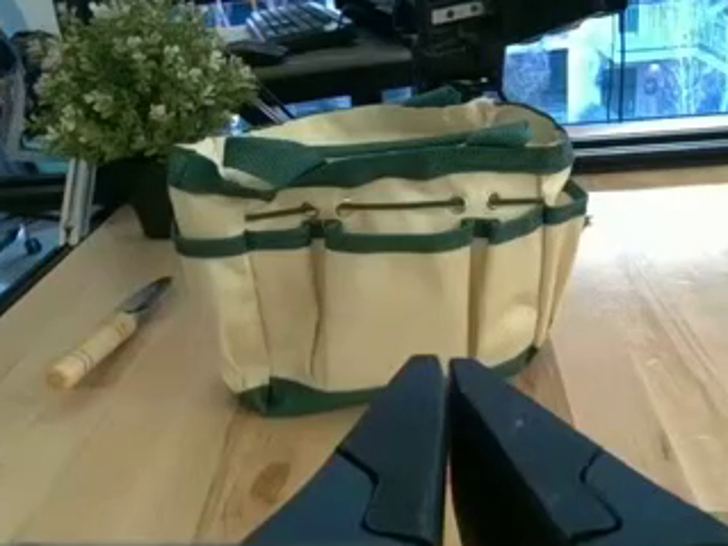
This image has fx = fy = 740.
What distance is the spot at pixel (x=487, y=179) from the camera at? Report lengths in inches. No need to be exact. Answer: 14 inches.
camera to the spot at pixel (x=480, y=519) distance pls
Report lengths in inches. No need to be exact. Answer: 3 inches.
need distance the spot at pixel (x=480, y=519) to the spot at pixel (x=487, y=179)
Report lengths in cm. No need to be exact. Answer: 29 centimetres.
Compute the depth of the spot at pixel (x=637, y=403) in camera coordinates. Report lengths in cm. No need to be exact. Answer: 39 centimetres.
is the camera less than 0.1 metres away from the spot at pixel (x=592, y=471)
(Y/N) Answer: Y.
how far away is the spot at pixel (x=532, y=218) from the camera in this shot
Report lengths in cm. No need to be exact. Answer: 38 centimetres.
